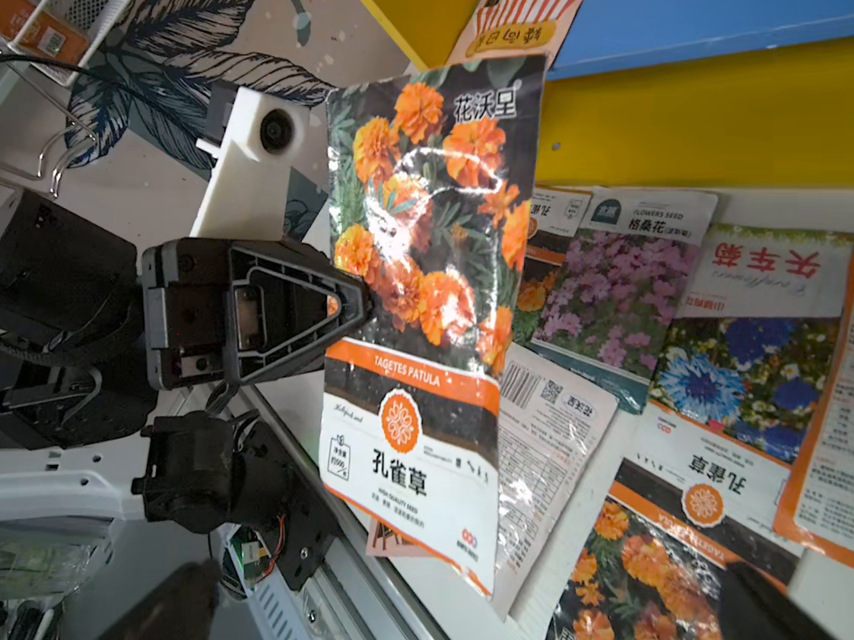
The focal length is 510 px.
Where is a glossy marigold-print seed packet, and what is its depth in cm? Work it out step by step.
Location: (434, 137)
Opposite edges: (393, 527), (437, 69)
Size in the image = √((437 - 393)² + (527 - 69)²) = 460 px
Physical size ≈ 17.2 cm
Depth = focal length · physical size / size in the image = 510 · 17.2 / 460 = 19.1 cm
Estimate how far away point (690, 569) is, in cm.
31.9
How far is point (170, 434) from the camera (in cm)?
46.5
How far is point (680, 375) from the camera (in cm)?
36.6
